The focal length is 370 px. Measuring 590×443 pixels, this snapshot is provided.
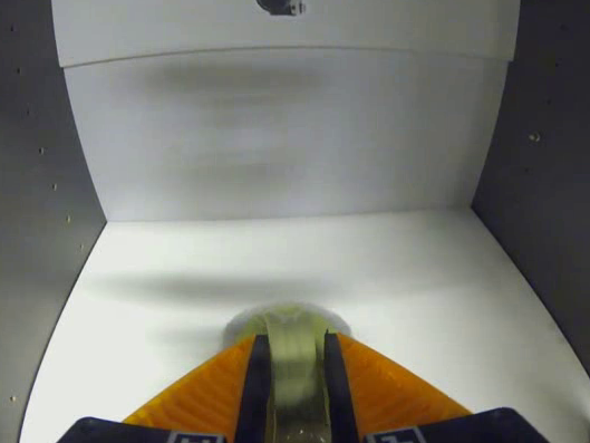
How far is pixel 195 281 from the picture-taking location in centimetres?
24.0

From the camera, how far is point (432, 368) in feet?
0.596

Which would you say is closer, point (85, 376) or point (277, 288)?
point (85, 376)

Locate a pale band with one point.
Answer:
[288, 12]

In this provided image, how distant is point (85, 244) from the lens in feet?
0.834

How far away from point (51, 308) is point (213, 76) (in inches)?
8.38

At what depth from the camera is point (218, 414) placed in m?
0.093

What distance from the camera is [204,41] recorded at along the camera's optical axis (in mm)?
211

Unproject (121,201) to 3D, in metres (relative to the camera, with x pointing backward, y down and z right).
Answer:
(-0.284, -0.017, -0.147)

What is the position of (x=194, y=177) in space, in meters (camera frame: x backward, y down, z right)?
(-0.279, -0.038, -0.079)

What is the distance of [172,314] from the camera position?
214 millimetres

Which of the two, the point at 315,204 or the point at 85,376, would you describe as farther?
the point at 315,204

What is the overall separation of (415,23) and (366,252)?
19.7 centimetres

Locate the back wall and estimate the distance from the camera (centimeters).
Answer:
(288,128), 26.1 centimeters

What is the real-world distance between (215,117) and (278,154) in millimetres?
57

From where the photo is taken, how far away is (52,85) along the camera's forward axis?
0.200 metres

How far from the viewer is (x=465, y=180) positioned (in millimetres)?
307

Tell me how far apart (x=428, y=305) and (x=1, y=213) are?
10.55 inches
